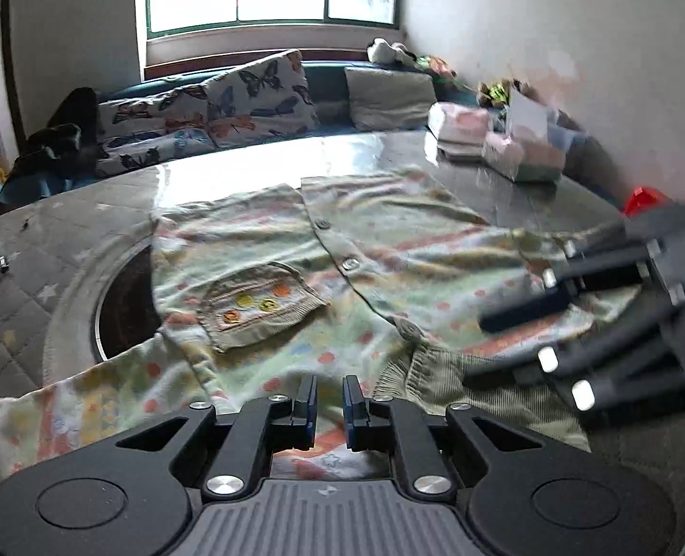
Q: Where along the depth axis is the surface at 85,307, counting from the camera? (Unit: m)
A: I'd estimate 0.238 m.
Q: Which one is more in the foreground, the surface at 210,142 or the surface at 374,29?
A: The surface at 210,142.
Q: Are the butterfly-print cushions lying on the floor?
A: No, the butterfly-print cushions are on the sofa.
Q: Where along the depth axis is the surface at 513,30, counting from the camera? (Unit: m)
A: I'd say 1.598 m.
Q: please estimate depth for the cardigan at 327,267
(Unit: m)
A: About 0.288 m.
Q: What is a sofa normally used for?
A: Sitting or lounging.
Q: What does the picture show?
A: A robot gripper is in front of a pale, colourfully patterned button-up garment spread on a table, with a cushioned sofa under a window behind it.
